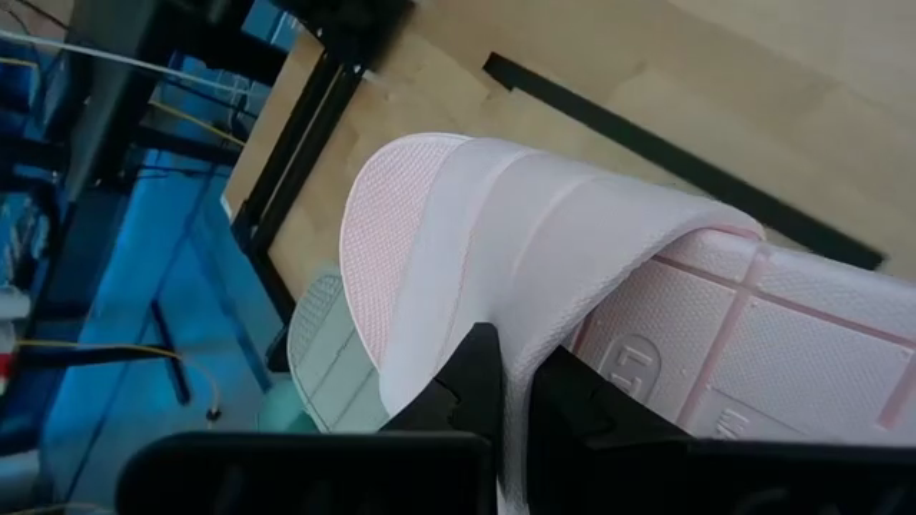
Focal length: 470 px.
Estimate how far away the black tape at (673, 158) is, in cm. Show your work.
Actual span ≈ 38.1 cm
Edge pixels: (486, 63), (878, 268)
Span in pixels = √((878 − 486)² + (268 − 63)²) = 442 px
Distance from the camera = focal length × actual span ÷ span in pixels = 470 × 38.1 ÷ 442 = 40.5 cm
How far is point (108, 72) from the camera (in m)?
0.782
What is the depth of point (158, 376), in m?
2.755
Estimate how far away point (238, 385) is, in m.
2.238
